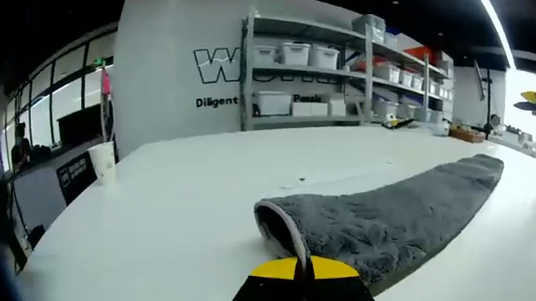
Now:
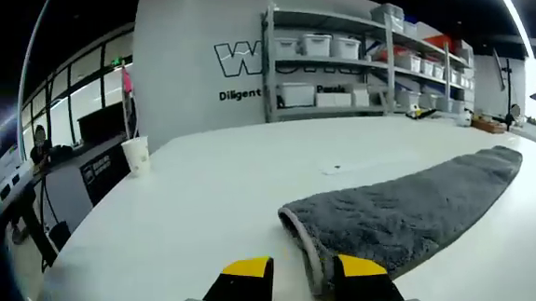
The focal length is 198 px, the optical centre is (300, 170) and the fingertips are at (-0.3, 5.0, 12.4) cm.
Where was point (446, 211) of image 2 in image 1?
[430, 220]
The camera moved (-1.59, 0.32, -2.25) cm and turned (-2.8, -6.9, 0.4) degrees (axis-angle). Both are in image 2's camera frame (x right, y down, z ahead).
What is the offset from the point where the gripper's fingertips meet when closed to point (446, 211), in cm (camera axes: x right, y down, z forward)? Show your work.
Match in image 1: (430, 220)
Lens distortion: too large to triangulate
Estimated depth ≈ 17.4 cm
Right of the camera ≈ 16.2 cm
Down from the camera ≈ 4.6 cm
Offset = (right, down, depth) − fingertips = (16.2, 4.6, 17.4) − (-0.3, 5.0, 12.4) = (16.5, -0.4, 5.0) cm
Would closing now pinch that exact spot? no
